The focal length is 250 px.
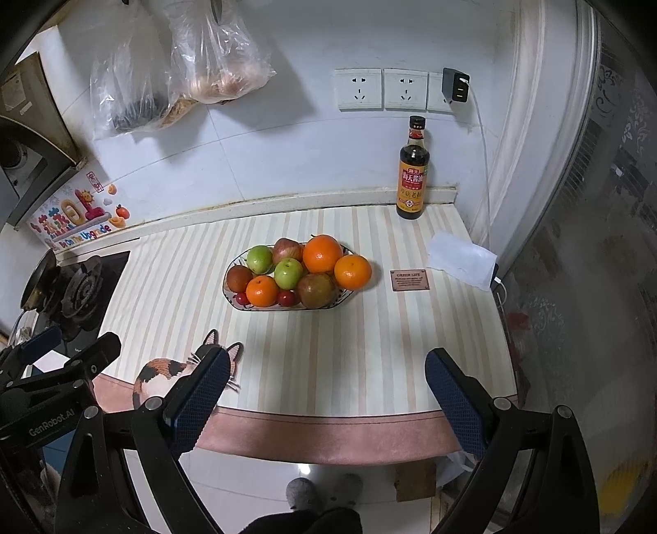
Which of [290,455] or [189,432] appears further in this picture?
[290,455]

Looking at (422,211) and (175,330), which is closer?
(175,330)

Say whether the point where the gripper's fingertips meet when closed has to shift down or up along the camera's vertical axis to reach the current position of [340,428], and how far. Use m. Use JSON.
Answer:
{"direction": "down", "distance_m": 0.190}

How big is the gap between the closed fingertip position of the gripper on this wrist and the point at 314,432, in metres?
0.293

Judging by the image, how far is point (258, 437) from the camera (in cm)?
34.4

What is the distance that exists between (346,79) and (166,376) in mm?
665

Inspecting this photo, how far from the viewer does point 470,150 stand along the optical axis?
46.4 centimetres

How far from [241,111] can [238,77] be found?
14.0 centimetres

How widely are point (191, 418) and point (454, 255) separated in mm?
511

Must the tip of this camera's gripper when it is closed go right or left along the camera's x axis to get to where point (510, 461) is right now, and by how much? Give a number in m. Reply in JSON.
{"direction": "right", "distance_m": 0.050}

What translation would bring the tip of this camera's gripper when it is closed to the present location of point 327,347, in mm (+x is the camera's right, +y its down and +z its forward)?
(-1, 77, 293)

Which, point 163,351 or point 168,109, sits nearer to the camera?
point 168,109

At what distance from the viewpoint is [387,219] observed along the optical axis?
0.574m

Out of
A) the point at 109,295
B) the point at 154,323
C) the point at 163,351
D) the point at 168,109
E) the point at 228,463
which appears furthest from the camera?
the point at 228,463

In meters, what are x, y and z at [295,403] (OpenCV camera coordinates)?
(-0.052, 0.197, 0.374)

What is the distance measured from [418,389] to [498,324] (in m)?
0.203

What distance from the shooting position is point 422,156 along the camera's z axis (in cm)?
43.5

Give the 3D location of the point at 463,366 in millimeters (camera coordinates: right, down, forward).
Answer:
(230, 146, 371)

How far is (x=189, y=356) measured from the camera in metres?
0.436

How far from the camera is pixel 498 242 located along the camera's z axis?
20.25 inches

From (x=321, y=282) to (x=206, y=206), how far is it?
1.412 ft

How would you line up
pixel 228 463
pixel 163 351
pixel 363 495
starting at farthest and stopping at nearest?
pixel 228 463
pixel 363 495
pixel 163 351

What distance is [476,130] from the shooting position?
0.419m

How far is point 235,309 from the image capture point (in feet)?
1.594

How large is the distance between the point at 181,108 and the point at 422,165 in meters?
0.487

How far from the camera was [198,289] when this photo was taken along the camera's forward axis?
525 millimetres

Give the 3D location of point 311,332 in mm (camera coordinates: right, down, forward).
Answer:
(-30, 91, 442)
